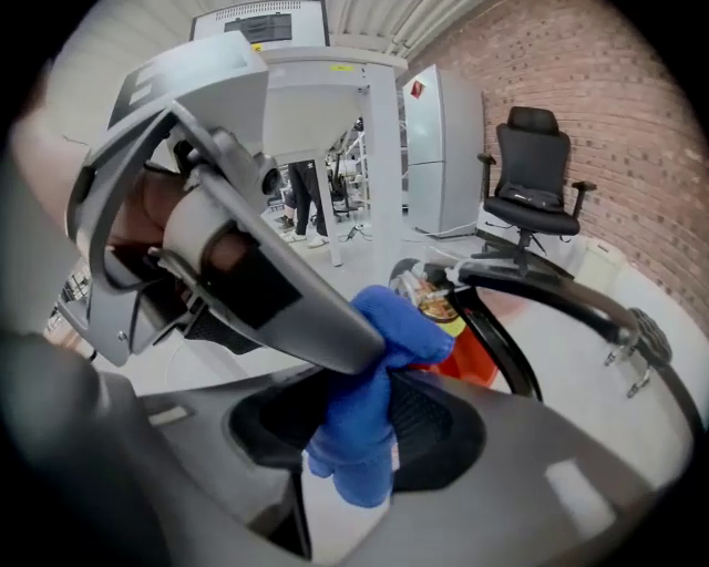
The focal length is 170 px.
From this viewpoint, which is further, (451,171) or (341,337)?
(451,171)

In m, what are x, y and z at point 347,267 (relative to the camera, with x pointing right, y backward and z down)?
(-0.060, -1.129, -0.113)

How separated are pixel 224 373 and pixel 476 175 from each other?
209.9 centimetres

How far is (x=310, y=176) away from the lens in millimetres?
1177

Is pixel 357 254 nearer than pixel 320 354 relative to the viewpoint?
No

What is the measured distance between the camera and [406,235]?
1.597 meters

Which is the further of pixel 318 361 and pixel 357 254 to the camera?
pixel 357 254

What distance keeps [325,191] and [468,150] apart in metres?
1.293

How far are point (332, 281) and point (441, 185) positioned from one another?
3.832 ft

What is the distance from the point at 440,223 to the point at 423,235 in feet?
0.834

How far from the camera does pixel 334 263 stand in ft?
3.755

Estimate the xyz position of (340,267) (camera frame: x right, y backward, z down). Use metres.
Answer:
(-0.106, -1.138, -0.114)

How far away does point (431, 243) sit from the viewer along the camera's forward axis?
1382 millimetres

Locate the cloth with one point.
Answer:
(384, 330)

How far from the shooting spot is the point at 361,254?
4.254 ft

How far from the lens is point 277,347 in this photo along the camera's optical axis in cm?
6.4

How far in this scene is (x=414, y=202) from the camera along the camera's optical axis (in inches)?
61.77

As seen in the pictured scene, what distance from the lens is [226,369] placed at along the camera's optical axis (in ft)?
1.182
